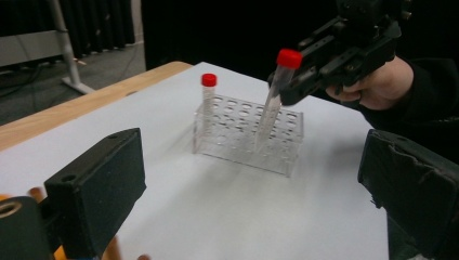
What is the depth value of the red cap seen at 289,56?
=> 20.6 centimeters
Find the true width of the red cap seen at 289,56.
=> 2.0 centimeters
